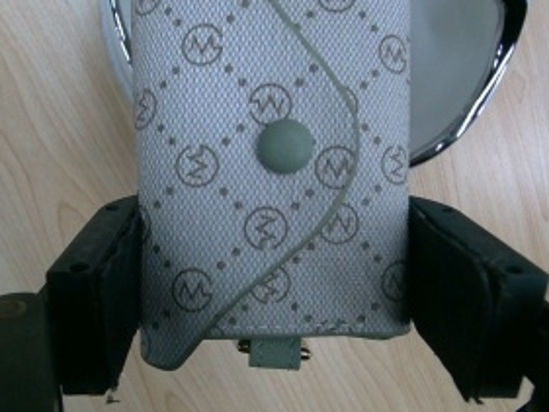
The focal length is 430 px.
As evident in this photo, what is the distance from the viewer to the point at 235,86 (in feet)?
0.250

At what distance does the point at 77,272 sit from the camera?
0.062m

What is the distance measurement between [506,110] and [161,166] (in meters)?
0.275

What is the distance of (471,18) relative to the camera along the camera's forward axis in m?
0.137

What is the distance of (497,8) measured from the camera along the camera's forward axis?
12.5 cm

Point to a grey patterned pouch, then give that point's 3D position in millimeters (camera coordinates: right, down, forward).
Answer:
(272, 147), at (-1, -11, 77)

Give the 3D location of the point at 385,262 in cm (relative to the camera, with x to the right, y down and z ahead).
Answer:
(2.1, 1.1, 8.5)

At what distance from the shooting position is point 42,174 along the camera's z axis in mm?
182

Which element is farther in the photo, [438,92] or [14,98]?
[14,98]

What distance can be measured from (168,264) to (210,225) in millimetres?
11

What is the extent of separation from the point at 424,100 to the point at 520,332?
99 mm

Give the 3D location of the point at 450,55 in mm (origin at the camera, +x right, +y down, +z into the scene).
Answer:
(59, -51, 147)

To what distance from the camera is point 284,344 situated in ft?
0.284

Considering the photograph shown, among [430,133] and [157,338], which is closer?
[157,338]

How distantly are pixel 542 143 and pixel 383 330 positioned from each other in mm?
278

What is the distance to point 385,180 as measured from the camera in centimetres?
8.3

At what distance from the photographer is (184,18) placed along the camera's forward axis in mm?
74

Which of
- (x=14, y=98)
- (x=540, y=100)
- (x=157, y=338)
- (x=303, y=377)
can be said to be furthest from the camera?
(x=540, y=100)
